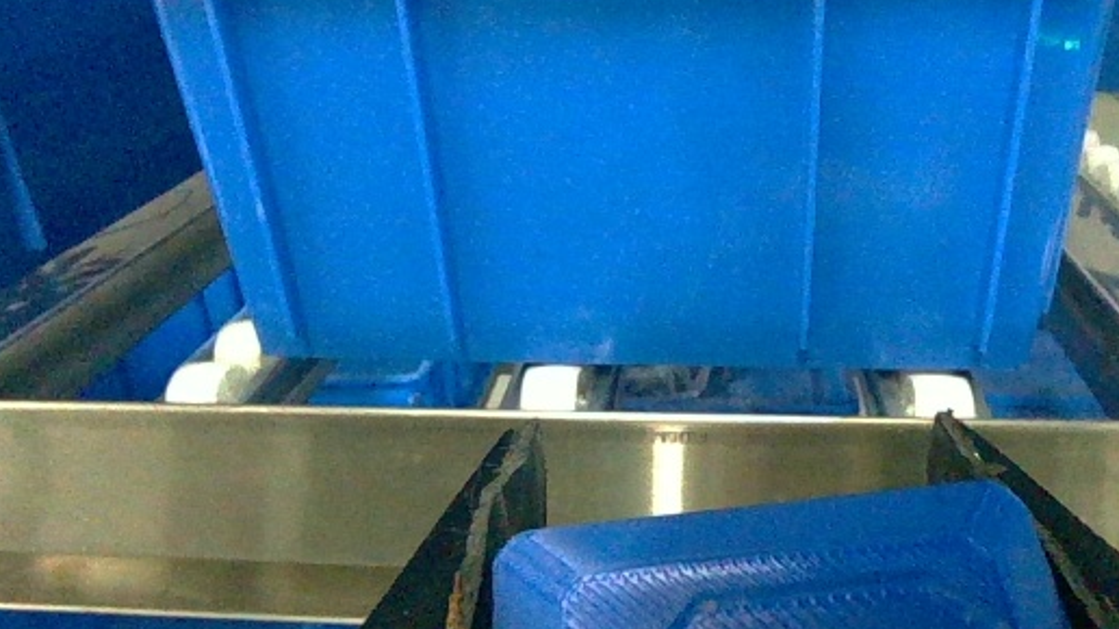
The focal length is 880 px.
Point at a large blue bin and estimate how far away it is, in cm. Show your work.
Pixel: (510, 124)
Opposite edges: (194, 121), (1083, 121)
Span in the image = 1083 - 194 = 889 px
Physical span: about 30.8 cm
Distance from the camera = focal length * physical span / span in the image = 880 * 30.8 / 889 = 30.5 cm
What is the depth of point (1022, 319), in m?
0.33
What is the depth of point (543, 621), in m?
0.07
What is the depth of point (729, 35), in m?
0.28
